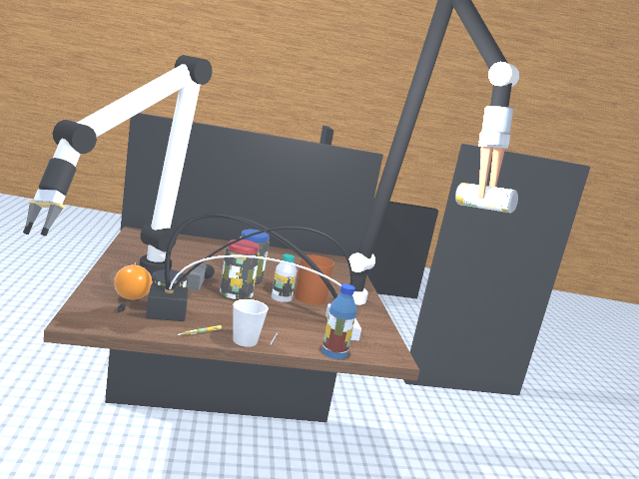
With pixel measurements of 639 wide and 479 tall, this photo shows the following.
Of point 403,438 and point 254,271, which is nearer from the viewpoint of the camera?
point 254,271

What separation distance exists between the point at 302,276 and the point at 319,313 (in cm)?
11.2

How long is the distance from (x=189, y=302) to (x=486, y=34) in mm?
925

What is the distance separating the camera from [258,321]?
1201mm

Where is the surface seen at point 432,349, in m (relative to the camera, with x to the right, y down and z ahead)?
(0.497, 0.484, 2.513)

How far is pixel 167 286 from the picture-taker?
1.284 metres

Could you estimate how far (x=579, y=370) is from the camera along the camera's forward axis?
303.3 centimetres

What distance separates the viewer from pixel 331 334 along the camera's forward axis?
1227 millimetres

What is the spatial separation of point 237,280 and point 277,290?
11.7 cm

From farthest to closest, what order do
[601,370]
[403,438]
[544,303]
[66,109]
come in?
[66,109], [601,370], [544,303], [403,438]

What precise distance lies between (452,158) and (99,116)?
10.500 feet

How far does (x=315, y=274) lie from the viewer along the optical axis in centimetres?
148.4

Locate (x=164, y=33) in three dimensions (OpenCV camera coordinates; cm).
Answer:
(-105.7, -140.4, 390.4)

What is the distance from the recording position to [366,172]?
1.894 m

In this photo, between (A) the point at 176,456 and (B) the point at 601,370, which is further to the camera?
(B) the point at 601,370

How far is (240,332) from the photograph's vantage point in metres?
1.206

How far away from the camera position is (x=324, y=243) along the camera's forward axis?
6.397 ft
